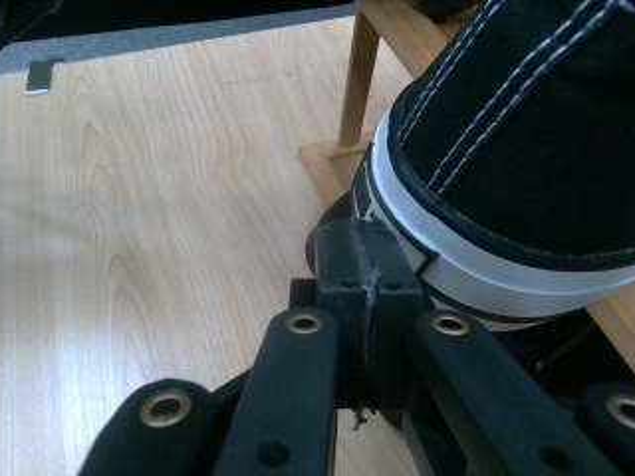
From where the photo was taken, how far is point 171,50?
0.465 metres

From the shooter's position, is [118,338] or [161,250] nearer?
[118,338]

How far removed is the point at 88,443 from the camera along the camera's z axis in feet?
0.860

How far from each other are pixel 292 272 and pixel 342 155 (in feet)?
0.405

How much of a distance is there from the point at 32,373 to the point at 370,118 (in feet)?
1.162

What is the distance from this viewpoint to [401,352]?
8.3 centimetres

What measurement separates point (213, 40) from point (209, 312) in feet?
1.063

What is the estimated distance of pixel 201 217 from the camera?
355mm

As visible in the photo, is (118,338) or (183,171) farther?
(183,171)

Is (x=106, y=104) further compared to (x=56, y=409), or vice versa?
(x=106, y=104)

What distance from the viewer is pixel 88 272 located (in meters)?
0.321

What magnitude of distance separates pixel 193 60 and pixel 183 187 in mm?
173

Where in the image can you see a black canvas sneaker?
(574, 139)

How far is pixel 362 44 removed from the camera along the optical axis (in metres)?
0.308

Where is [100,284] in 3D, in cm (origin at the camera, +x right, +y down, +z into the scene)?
(-16.2, 3.5, 31.7)

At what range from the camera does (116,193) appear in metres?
0.361

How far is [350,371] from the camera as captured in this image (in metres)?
0.084

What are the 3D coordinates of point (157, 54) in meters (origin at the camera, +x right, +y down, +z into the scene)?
(-0.172, -0.198, 0.459)
